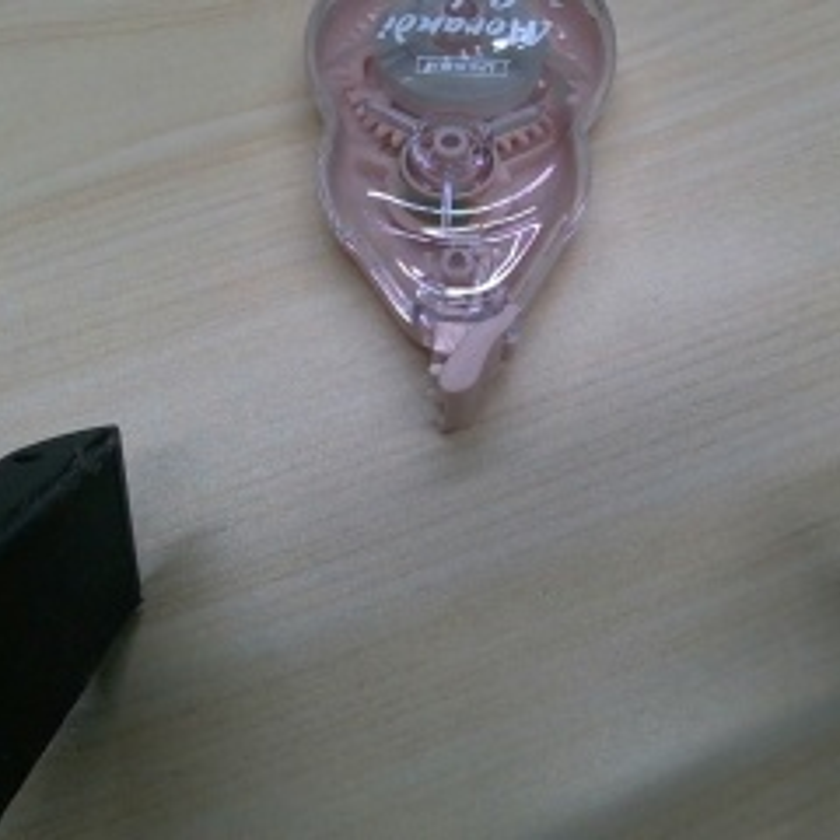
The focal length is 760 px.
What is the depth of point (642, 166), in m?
0.13
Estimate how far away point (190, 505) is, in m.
0.10
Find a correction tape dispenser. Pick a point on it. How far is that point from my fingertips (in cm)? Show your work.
Where the fingertips would meet: at (499, 470), depth ≈ 11.4 cm
Correction tape dispenser: at (463, 82), depth ≈ 12.1 cm
Ahead = object depth - fingertip depth = 12.1 - 11.4 = 0.7 cm
Right of the fingertips ≈ -0.5 cm
Down from the fingertips ≈ -6.1 cm
Straight-line distance = √(ahead² + right² + down²) = √(0.7² + (-0.5)² + (-6.1)²) = 6.2 cm
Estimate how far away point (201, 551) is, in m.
0.10
